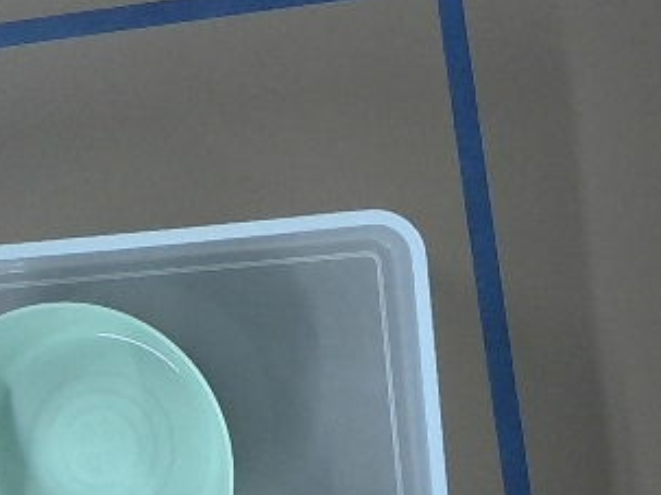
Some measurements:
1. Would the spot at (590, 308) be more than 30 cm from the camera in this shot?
Yes
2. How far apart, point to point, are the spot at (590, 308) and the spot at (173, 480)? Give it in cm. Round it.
approx 17 cm
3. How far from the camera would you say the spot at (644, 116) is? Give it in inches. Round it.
Maybe 15 in.
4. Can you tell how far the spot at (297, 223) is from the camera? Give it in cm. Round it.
I'd estimate 30 cm.
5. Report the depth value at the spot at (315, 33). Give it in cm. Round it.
40 cm.
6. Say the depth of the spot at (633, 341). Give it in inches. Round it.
It's about 15 in away.
